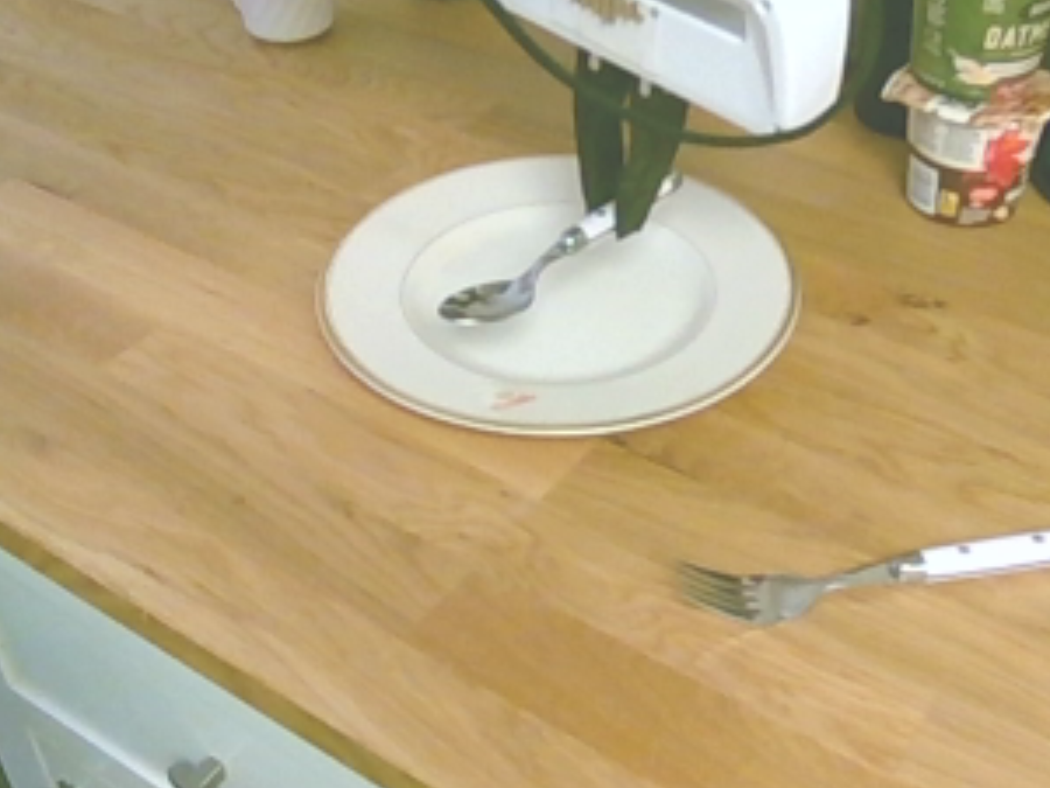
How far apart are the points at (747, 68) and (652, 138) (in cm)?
8.3
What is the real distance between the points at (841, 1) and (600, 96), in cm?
13.5
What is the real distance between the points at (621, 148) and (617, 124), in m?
0.01
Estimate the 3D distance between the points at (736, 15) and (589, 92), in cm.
11.0
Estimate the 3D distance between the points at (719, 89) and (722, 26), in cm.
2.8
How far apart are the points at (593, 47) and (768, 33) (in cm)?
11.7
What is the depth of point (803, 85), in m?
0.57
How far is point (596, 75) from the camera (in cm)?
65.5
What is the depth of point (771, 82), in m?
0.57
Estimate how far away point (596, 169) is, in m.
0.69
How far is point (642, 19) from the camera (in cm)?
60.8
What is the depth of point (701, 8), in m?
0.58
